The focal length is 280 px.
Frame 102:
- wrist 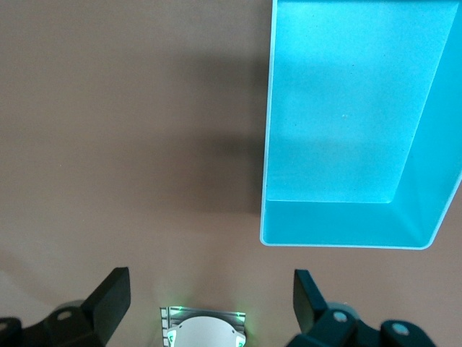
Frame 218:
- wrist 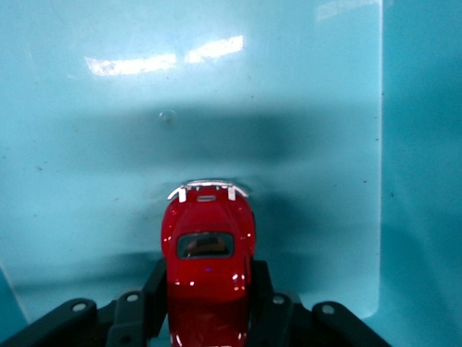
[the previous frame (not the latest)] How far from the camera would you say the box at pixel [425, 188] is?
about 15.5 in

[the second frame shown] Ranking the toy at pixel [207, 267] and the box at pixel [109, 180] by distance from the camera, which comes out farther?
the box

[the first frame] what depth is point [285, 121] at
about 16.4 in

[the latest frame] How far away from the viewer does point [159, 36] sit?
about 5.3 in

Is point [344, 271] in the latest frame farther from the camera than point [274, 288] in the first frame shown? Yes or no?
no

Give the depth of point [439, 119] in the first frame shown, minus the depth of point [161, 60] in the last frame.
9.3 in

